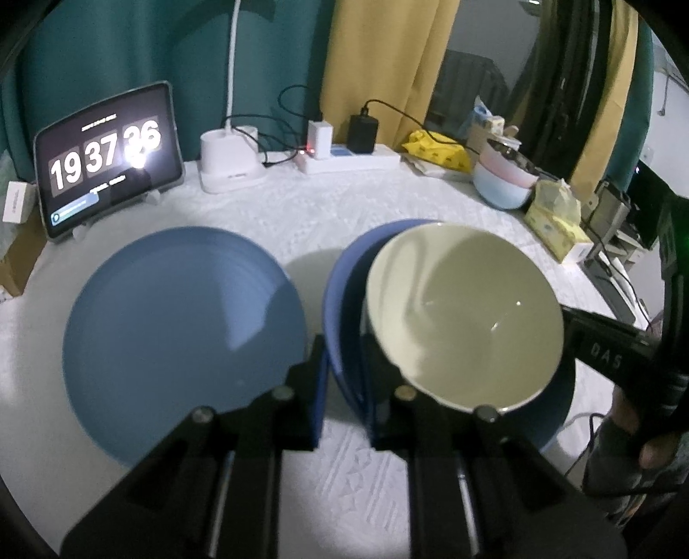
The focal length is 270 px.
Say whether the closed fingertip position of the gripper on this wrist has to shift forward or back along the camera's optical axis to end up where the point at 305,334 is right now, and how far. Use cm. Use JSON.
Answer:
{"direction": "forward", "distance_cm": 4.8}

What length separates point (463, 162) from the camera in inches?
17.48

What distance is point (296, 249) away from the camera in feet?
0.892

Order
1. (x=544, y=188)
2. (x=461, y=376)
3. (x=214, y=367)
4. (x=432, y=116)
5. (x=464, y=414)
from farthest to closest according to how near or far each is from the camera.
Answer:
(x=432, y=116), (x=544, y=188), (x=214, y=367), (x=461, y=376), (x=464, y=414)

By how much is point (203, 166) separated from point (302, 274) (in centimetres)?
26.2

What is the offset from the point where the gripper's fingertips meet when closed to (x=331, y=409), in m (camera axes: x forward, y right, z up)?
(0.035, -0.007, -0.055)

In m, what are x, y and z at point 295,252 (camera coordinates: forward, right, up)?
(0.268, -0.048, 0.026)

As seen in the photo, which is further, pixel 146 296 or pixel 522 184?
pixel 522 184

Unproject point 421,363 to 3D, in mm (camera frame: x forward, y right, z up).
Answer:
(154, 50, -54)

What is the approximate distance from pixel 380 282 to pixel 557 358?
10.8 cm

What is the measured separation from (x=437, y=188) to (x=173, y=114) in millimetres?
457

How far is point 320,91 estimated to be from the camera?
0.404m

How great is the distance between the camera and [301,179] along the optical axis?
0.383 metres

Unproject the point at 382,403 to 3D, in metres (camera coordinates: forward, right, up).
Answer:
(0.075, 0.013, -0.040)

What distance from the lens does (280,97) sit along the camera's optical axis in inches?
13.59

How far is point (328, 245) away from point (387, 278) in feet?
0.473

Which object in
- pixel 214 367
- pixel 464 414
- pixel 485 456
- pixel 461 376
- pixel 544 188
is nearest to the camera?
pixel 485 456

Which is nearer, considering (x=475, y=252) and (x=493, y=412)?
(x=493, y=412)

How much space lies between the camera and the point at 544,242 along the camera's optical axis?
359mm

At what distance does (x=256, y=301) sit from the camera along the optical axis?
0.193 metres

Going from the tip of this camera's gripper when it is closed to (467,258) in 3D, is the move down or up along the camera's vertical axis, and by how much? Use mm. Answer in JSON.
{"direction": "up", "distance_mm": 47}

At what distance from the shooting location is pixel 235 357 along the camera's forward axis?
17.3 centimetres

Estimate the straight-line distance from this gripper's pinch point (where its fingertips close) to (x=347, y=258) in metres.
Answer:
0.046

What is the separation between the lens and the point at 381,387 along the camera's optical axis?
0.273 feet

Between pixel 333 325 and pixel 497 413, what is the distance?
78 mm

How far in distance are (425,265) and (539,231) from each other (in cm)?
36.2

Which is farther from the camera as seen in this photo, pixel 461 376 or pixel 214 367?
pixel 214 367
